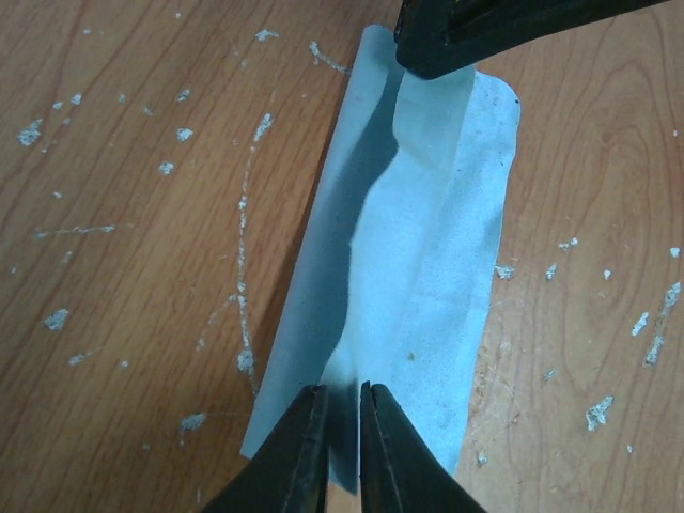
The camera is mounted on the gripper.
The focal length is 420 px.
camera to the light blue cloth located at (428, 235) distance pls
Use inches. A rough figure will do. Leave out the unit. 5
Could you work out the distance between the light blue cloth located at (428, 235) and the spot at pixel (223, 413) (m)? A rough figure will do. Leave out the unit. 0.08
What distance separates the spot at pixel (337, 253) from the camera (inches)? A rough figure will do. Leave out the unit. 5
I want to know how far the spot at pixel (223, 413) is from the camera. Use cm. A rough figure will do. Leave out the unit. 11
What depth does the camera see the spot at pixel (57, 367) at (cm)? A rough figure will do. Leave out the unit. 11
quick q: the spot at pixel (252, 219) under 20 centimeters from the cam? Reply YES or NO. YES
